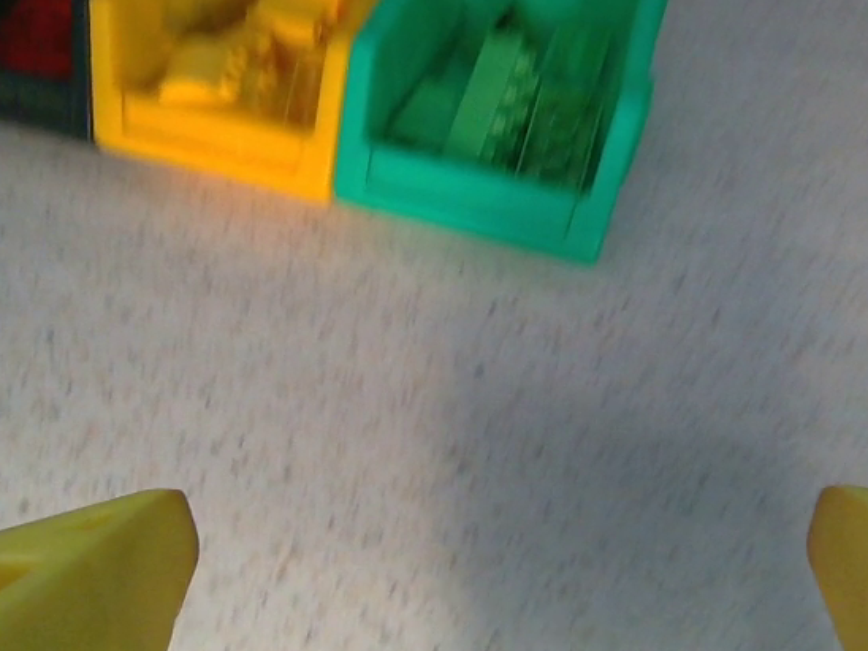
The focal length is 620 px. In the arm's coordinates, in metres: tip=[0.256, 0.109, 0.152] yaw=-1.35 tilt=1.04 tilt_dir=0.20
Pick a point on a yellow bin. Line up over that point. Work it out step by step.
Yellow bin: pixel (227, 22)
Spot straight below the gripper: (491, 619)
Gap right in the image ≈ -0.146 m
Gap up in the image ≈ 0.293 m
Image right, in the arm's axes = (cos(yaw), sin(yaw)) = (cos(-1.35), sin(-1.35)) = (0.219, -0.976)
Image up, in the arm's axes = (-sin(yaw), cos(yaw)) = (0.976, 0.219)
Move = gap right * image right + gap up * image up = -0.146 * (0.219, -0.976) + 0.293 * (0.976, 0.219) = (0.254, 0.207) m
Target = tip + move = (0.256, 0.109) + (0.254, 0.207) = (0.510, 0.316) m
Distance to move = sqrt(0.254^2 + 0.207^2) = 0.328 m
Already lined up (within 0.02 m)? 0.328 >= 0.02, so no
